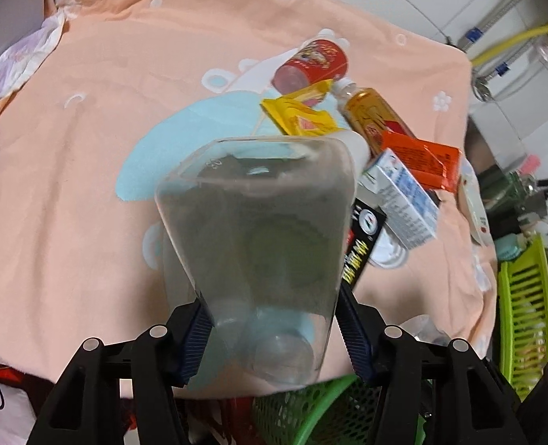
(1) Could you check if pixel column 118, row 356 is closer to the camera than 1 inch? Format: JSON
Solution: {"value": false}
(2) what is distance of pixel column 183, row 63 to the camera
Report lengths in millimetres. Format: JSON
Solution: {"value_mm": 254}
